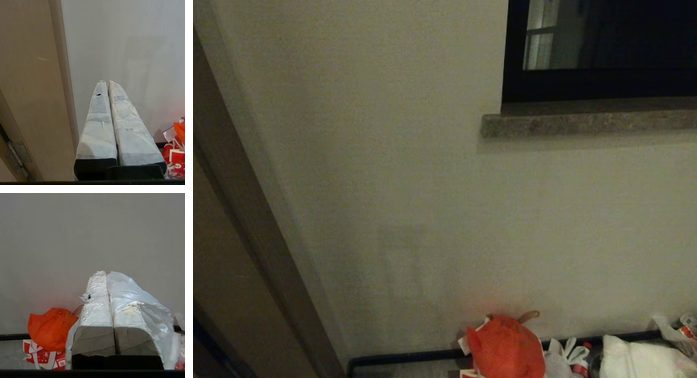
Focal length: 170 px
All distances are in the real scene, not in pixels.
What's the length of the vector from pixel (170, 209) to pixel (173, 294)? 41.6 centimeters.
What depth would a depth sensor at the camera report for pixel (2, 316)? 86.6 centimeters.
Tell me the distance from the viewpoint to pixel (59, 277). 71.6 centimeters.
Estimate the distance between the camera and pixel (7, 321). 89.2 centimeters.
